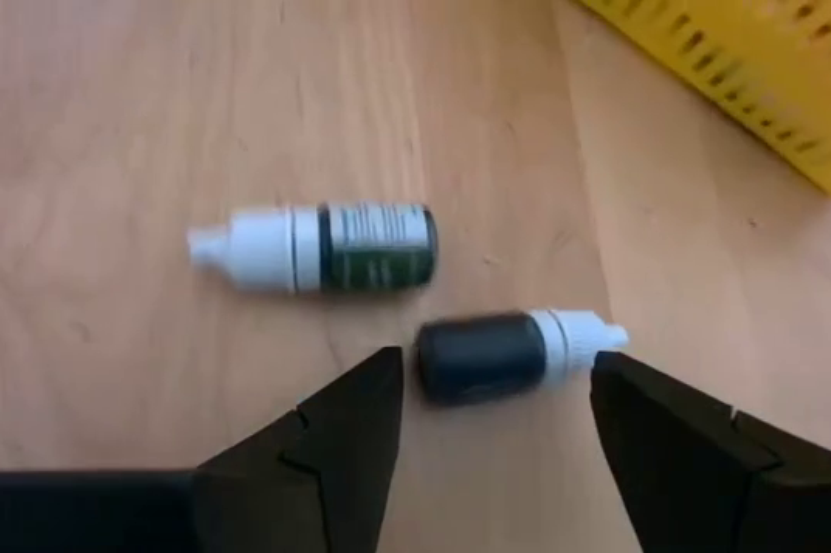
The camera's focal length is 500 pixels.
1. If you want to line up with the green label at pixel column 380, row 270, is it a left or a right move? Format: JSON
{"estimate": "left"}
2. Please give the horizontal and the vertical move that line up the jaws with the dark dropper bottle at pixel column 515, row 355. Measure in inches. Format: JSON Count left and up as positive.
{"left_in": -0.1, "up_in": 0.3}
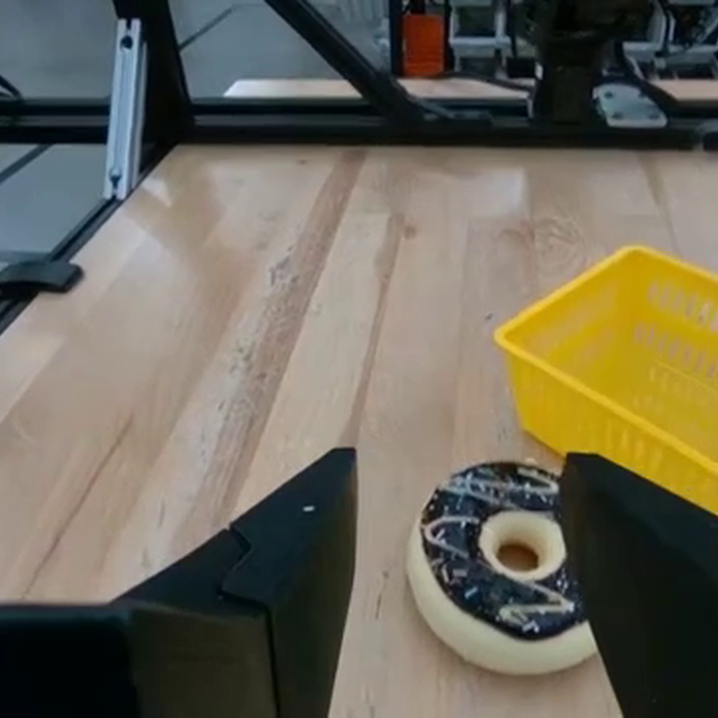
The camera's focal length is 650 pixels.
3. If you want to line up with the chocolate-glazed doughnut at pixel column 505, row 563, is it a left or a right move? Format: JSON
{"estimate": "right"}
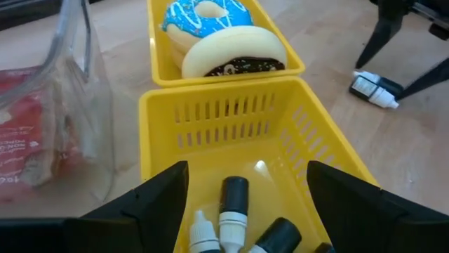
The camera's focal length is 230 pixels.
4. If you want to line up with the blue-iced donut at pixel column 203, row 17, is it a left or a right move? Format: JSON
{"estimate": "left"}
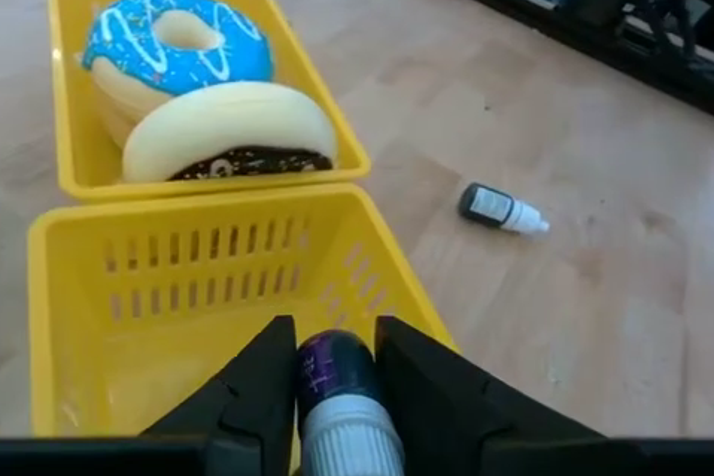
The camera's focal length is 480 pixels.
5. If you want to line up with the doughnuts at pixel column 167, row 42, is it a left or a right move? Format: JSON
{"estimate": "left"}
